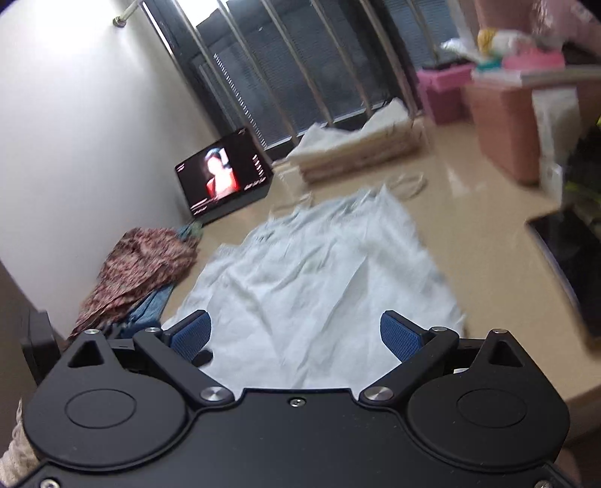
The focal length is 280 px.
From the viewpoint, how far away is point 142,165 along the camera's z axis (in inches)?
29.89

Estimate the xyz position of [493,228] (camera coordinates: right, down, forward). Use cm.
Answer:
(22.0, -1.7, 25.6)

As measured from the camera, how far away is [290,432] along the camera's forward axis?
0.045 meters

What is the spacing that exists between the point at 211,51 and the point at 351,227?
2.737ft

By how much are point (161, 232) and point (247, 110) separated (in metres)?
0.526

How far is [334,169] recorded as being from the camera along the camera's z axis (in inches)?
23.22

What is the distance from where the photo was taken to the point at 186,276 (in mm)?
527

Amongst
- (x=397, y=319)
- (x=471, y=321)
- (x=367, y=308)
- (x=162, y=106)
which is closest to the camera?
(x=397, y=319)

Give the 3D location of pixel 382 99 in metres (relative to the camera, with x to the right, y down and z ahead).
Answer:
(0.278, -0.466, 0.789)

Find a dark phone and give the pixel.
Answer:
[571, 259]

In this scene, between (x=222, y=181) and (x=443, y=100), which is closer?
(x=443, y=100)

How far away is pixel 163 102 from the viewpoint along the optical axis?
2.844 ft

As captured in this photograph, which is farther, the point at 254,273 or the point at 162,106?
the point at 162,106

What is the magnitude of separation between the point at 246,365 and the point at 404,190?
1.116 ft

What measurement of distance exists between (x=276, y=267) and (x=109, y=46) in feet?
3.278

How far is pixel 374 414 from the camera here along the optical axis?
49 millimetres

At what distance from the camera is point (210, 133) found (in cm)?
100.3

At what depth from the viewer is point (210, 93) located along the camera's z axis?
894 mm
